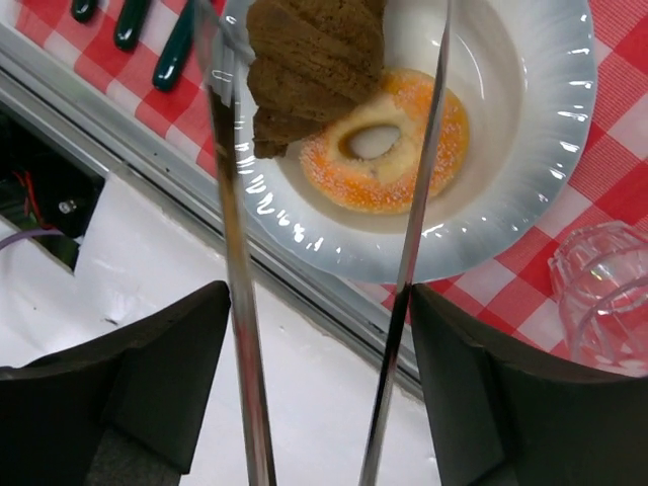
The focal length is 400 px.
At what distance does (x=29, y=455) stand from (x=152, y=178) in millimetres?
294

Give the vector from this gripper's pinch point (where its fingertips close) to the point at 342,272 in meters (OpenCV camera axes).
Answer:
(0.012, 0.002, 0.109)

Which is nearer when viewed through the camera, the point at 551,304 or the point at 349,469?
the point at 551,304

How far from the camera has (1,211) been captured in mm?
376

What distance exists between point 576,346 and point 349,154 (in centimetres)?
15.4

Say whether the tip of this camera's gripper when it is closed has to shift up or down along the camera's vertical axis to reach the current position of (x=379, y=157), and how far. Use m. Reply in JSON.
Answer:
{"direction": "up", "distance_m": 0.067}

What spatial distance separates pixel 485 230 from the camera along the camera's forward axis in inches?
9.02

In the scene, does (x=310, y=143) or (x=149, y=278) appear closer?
(x=310, y=143)

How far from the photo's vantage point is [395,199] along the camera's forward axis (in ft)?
0.762

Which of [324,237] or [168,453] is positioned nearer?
[168,453]

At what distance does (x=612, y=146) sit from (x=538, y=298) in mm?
106

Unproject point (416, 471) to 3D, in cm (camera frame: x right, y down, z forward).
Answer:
(7.6, 21.0, 35.8)

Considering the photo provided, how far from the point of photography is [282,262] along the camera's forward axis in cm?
31.8

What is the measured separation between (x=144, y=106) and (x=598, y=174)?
0.303 metres

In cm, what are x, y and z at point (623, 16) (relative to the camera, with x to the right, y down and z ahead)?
(14.8, -11.4, 20.1)

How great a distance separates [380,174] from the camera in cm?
22.7

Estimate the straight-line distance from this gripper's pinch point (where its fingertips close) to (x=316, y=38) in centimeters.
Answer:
10.5

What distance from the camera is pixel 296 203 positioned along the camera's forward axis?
0.256m

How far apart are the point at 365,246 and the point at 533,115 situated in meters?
0.119

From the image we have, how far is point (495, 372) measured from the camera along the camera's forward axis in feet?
0.237

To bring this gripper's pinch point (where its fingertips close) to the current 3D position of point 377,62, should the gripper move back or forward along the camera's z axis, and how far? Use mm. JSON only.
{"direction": "forward", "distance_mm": 36}

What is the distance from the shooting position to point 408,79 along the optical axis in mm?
212

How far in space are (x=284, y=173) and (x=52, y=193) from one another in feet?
0.758

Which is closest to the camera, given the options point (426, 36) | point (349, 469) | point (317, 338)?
point (426, 36)

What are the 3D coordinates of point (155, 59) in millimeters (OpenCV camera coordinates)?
(-125, -127, 276)

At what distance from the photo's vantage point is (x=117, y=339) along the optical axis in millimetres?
90

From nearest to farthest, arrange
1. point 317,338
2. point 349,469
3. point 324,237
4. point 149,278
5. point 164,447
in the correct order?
point 164,447 < point 324,237 < point 317,338 < point 149,278 < point 349,469
